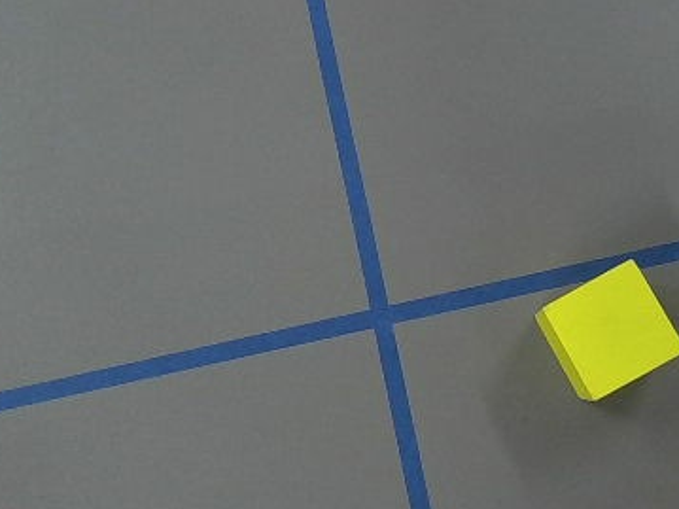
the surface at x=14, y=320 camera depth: 50.3 cm
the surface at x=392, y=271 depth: 47.9 cm
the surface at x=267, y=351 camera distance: 48.2 cm
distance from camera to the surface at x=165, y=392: 48.6 cm
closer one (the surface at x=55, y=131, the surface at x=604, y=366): the surface at x=604, y=366
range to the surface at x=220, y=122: 50.4 cm
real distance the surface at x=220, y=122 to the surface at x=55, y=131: 9.5 cm
